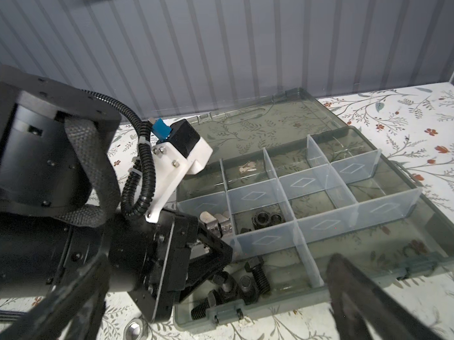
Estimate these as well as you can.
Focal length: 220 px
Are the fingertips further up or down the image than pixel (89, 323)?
Up.
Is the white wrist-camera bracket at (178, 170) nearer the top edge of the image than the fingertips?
Yes.
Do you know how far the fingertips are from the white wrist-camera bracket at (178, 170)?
11.7 cm.
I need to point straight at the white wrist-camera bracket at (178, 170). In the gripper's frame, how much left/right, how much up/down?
Left by 3.5 cm / down by 2.7 cm.
